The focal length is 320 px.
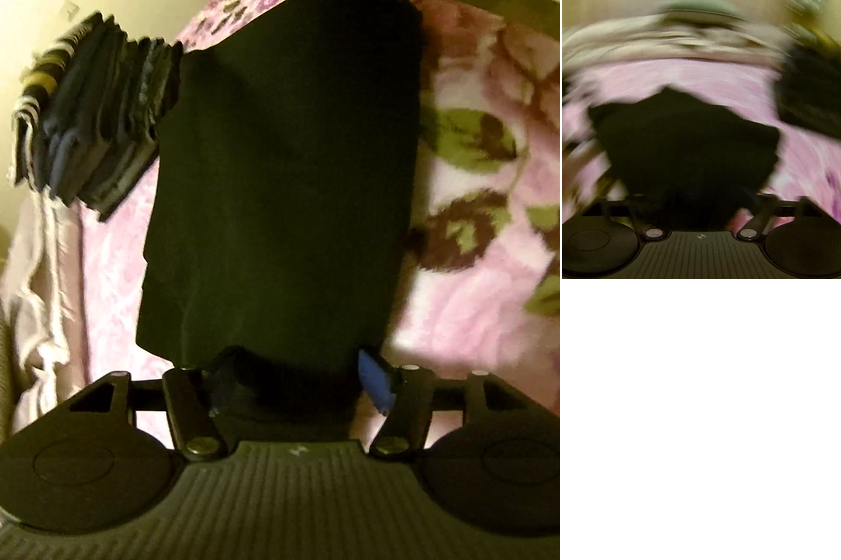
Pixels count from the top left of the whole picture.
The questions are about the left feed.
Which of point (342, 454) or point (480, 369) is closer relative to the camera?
point (342, 454)

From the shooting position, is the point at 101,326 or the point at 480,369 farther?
the point at 101,326

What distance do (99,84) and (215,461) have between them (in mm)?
575

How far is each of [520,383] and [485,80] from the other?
7.72 inches

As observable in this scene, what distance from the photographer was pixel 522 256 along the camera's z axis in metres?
0.133

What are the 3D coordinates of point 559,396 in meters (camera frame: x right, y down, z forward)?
(0.137, 0.058, 0.104)

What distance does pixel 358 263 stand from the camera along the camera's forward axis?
17.0 cm

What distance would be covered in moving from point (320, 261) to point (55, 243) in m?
0.742

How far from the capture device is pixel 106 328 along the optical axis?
18.97 inches

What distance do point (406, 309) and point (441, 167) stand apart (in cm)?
9.2

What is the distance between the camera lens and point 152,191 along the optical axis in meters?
0.457

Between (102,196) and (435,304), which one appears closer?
(435,304)

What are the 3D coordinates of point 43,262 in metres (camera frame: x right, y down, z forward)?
(-0.553, -0.039, 0.591)

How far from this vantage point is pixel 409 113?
174 millimetres

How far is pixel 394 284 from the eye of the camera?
0.558 feet

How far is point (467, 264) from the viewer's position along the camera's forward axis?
15.4 cm

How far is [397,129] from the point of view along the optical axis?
0.175 meters
